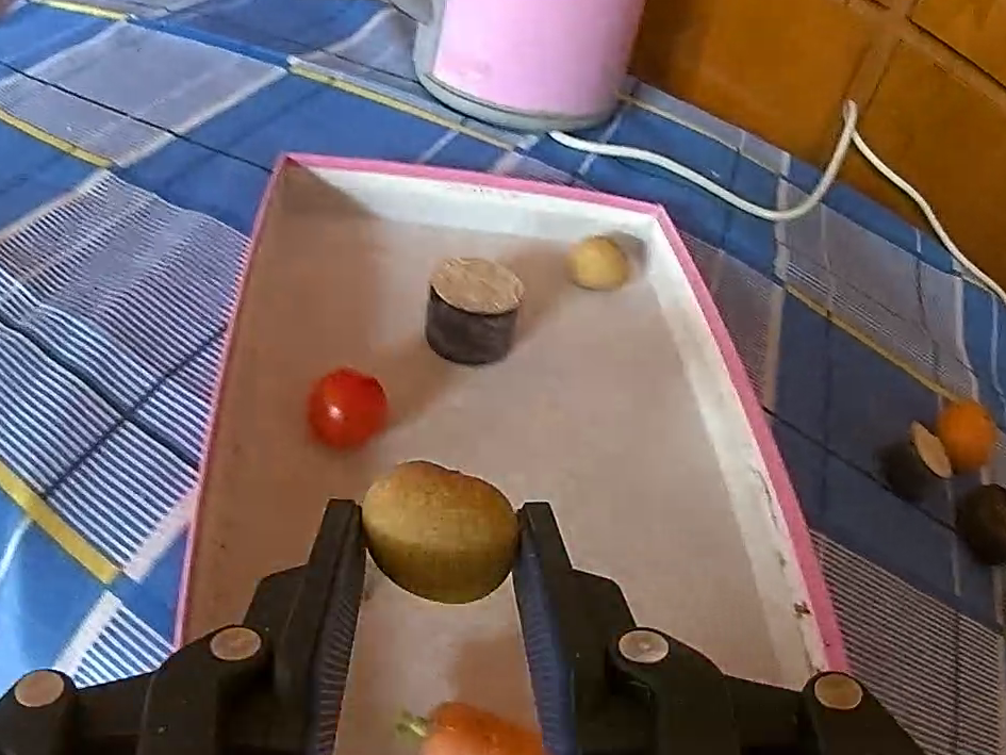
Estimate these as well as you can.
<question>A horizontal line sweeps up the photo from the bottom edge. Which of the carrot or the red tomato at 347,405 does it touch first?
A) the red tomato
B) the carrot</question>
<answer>B</answer>
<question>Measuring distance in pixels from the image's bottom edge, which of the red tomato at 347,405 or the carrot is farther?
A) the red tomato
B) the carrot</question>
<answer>A</answer>
